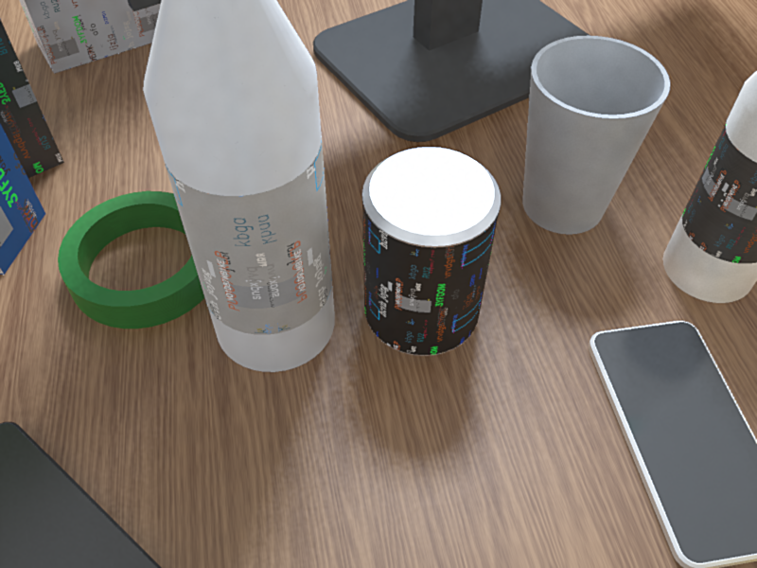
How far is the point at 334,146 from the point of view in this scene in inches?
22.59

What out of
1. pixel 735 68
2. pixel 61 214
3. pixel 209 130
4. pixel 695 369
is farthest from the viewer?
pixel 735 68

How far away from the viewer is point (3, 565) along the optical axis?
0.365 m

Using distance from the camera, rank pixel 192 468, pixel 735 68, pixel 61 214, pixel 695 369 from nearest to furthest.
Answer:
pixel 192 468, pixel 695 369, pixel 61 214, pixel 735 68

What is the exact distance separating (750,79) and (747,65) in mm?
291

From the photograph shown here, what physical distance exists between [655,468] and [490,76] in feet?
1.165

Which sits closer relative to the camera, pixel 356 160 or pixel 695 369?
pixel 695 369

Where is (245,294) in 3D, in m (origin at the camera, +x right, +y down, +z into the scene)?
(-0.070, 0.006, 0.385)

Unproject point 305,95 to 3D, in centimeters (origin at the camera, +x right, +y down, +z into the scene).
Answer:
(-3.1, -8.1, 31.2)

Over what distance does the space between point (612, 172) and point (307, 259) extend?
0.213 meters

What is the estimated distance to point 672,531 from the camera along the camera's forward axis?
0.377 meters

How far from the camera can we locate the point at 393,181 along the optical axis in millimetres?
391

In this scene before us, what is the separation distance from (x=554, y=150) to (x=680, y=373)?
156 millimetres

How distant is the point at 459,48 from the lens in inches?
25.16

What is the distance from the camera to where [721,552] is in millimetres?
370

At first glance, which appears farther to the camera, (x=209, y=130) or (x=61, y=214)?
(x=61, y=214)

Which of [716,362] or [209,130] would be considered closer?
[209,130]

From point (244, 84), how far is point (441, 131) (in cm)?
30.3

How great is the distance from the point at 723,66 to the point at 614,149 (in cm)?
27.6

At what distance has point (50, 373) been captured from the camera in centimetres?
44.4

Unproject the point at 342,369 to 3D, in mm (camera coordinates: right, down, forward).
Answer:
(-22, 52, 446)

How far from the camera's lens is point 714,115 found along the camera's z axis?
1.965 feet

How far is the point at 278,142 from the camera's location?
0.313 m
